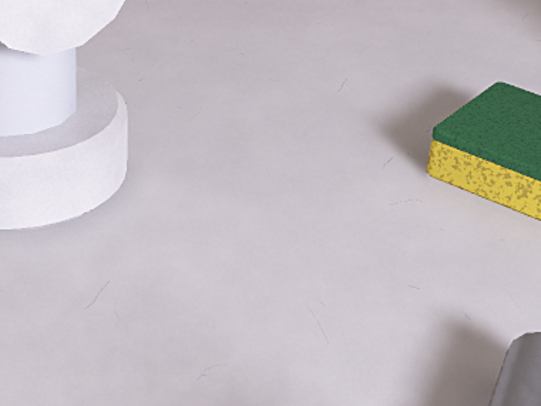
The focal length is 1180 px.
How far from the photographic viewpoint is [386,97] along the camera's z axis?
0.62 meters

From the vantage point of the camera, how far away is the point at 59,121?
0.49 m

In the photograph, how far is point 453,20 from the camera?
71.5 centimetres

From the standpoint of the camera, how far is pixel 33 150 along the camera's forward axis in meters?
0.48

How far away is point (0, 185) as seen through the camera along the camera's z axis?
1.547ft

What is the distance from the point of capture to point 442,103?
61.8cm

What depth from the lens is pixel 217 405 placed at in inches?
16.05

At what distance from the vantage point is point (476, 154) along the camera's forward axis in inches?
20.81

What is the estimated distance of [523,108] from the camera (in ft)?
1.84
